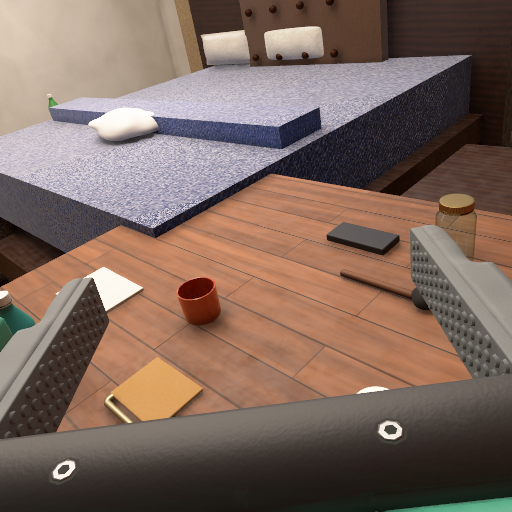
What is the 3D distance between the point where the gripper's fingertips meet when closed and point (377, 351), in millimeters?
631

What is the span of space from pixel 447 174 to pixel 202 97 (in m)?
1.506

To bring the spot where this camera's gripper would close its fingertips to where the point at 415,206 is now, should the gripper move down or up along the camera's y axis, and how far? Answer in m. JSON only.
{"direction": "up", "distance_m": 0.130}

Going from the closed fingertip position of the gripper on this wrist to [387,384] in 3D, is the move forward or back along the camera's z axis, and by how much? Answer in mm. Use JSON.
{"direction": "forward", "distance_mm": 520}

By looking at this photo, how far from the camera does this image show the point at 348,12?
102.75 inches

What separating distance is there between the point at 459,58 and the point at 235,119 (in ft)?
4.426

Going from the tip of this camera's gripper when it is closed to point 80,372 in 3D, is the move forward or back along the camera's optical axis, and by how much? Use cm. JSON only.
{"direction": "back", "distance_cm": 2.0}

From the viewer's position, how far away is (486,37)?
2284 millimetres

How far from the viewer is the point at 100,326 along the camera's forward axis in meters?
0.164

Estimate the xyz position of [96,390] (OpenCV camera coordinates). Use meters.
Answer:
(-0.270, 0.228, 0.783)

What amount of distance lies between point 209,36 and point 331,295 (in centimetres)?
312.6

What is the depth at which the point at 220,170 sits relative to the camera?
1.532 metres

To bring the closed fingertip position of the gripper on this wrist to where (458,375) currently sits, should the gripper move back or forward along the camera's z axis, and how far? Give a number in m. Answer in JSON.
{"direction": "forward", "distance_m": 0.511}

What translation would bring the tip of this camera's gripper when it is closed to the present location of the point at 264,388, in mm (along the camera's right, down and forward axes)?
(15, 199, 556)

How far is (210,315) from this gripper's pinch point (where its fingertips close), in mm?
724

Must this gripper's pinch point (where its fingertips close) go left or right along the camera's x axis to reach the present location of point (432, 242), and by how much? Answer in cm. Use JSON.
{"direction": "right", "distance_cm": 5.6}

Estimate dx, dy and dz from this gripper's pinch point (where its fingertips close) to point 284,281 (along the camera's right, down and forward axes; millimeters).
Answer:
(61, 46, 798)

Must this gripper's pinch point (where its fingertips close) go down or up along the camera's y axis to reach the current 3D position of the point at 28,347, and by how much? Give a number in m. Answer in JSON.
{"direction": "down", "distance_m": 0.018}

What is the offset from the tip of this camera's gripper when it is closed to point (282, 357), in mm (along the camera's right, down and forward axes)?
(46, 162, 607)

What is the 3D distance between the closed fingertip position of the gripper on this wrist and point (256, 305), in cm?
74.9
